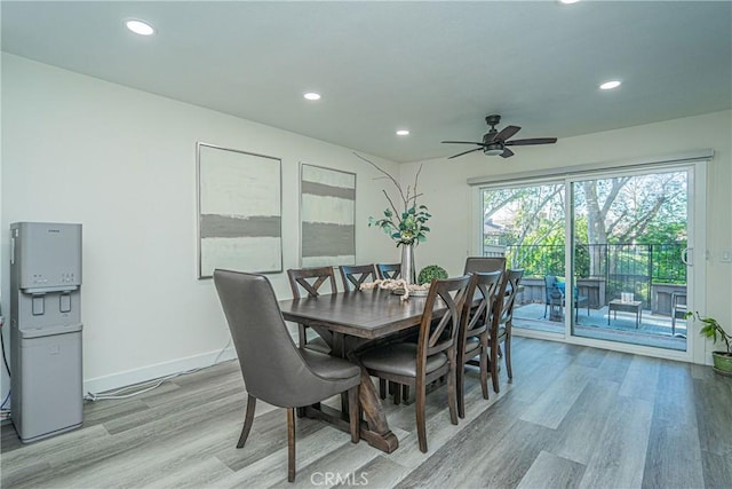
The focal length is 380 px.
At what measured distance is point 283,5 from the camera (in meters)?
2.01

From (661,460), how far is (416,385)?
53.9 inches

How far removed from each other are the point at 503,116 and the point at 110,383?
4169 mm

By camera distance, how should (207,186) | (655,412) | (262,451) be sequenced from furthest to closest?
1. (207,186)
2. (655,412)
3. (262,451)

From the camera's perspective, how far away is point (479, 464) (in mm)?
2021

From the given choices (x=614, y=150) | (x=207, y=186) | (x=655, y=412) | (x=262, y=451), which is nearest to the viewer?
(x=262, y=451)

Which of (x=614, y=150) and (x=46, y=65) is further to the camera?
(x=614, y=150)

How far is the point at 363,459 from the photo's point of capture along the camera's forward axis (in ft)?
6.73

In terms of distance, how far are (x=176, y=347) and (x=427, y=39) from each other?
3199mm

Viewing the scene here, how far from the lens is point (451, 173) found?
18.1 feet

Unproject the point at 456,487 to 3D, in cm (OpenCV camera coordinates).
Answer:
(44, 118, 183)

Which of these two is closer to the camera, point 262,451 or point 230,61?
point 262,451

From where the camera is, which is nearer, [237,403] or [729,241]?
[237,403]

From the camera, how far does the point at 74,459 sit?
2055 millimetres

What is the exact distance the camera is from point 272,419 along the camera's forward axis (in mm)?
2516

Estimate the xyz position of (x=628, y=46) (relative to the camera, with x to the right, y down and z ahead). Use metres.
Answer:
(1.67, -1.26, 2.40)

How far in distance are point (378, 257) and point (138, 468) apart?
4081 millimetres

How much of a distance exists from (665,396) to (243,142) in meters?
4.31

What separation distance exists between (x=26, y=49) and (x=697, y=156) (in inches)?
220

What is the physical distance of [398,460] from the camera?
2039 millimetres

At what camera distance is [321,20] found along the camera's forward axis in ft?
7.02

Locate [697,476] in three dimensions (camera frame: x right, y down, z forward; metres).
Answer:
(1.67, 1.17, 1.90)

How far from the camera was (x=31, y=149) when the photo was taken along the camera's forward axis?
103 inches
